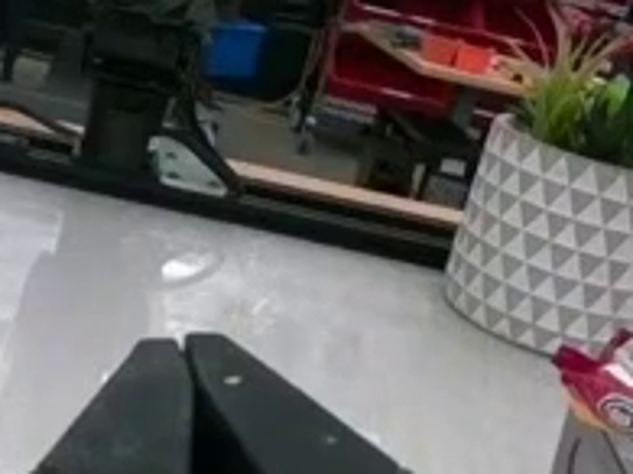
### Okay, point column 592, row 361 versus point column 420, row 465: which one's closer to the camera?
Point column 592, row 361, it seems.

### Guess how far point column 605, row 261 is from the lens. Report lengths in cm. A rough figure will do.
Point column 605, row 261 sits about 67 cm away.

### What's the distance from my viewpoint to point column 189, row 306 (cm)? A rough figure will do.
60 cm.

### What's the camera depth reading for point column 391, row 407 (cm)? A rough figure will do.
56 cm or so.

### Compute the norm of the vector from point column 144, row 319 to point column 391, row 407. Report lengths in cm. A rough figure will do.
I get 13 cm.

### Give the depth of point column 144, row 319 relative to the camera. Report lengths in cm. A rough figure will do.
The camera is 57 cm from point column 144, row 319.

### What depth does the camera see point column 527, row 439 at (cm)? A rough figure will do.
58 cm or so.

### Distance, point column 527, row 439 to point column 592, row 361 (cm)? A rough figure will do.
The distance is about 20 cm.

